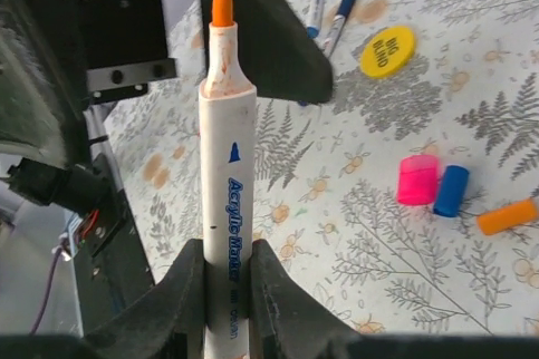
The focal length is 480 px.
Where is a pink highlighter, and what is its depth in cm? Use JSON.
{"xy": [419, 165], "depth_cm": 32.5}
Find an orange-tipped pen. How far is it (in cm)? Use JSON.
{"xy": [221, 13], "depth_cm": 9.3}
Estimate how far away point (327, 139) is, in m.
0.42
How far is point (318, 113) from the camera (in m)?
0.45
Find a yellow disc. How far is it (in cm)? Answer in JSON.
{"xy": [388, 50], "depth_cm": 40.8}
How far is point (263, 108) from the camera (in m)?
0.51
